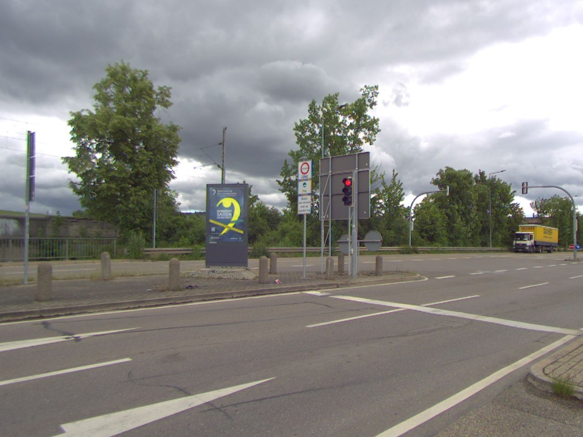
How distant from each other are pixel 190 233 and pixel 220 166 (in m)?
10.0

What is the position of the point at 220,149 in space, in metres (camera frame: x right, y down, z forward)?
(-5.66, -5.35, 35.70)

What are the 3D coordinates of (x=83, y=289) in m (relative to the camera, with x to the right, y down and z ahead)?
(-4.59, 1.51, 9.84)

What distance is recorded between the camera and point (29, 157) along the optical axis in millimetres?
11426

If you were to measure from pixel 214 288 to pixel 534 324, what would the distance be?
6638 millimetres

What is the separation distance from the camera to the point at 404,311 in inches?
331

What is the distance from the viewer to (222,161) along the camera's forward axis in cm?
3565

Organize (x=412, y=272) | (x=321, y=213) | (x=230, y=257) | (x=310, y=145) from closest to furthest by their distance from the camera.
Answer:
(x=230, y=257) → (x=412, y=272) → (x=321, y=213) → (x=310, y=145)

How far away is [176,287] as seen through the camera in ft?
33.9

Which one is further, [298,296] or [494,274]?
[494,274]

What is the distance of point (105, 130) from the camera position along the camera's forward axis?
78.6 ft

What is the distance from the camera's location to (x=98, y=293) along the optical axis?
29.9ft

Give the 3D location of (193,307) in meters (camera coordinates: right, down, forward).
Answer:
(-1.90, 1.68, 8.56)

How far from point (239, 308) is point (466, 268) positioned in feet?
46.9

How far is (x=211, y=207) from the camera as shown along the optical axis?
14490mm

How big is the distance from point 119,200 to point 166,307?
18.1 meters

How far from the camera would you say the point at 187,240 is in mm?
26766

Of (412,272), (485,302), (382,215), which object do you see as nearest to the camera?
(485,302)

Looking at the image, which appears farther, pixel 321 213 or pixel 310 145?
pixel 310 145

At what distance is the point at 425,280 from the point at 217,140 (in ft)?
84.7

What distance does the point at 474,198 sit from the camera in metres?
58.7

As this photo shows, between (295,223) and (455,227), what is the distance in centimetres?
2841
